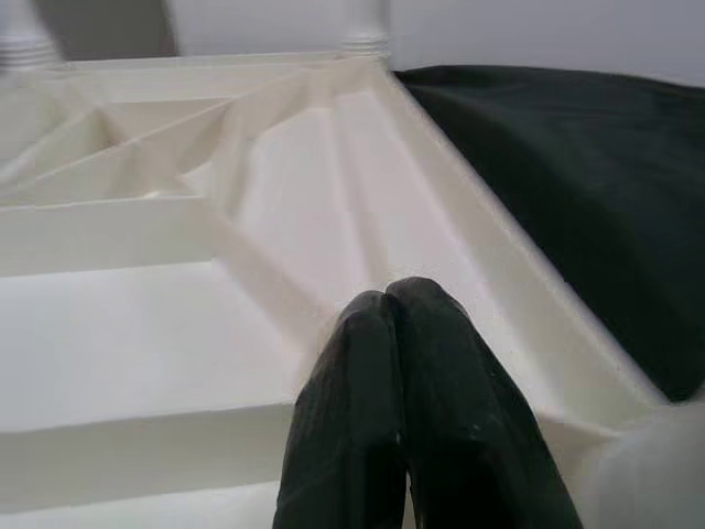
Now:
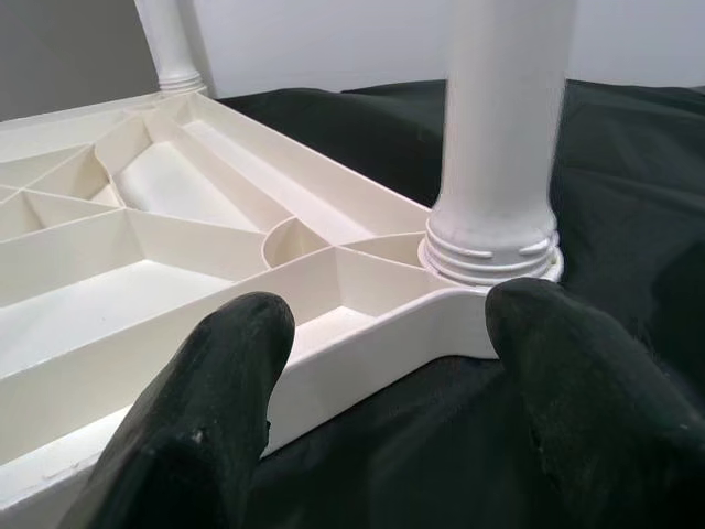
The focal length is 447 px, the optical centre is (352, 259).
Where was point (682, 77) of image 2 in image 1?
out of view
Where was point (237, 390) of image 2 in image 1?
on the gripper
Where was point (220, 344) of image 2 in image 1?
on the gripper
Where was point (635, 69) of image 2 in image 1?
out of view
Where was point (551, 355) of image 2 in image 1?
on the gripper
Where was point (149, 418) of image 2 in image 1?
on the gripper
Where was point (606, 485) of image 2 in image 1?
on the gripper
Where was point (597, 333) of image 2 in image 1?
on the gripper
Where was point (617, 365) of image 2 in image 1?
on the gripper
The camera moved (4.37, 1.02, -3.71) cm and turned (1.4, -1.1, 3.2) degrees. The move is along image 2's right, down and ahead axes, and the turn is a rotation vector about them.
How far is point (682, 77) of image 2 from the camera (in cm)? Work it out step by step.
In image 1: out of view, so can't triangulate
Estimated depth ≈ 43.0 cm
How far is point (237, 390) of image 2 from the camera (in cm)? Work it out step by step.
In image 1: it moves with the camera, so can't triangulate
Estimated depth ≈ 6.7 cm
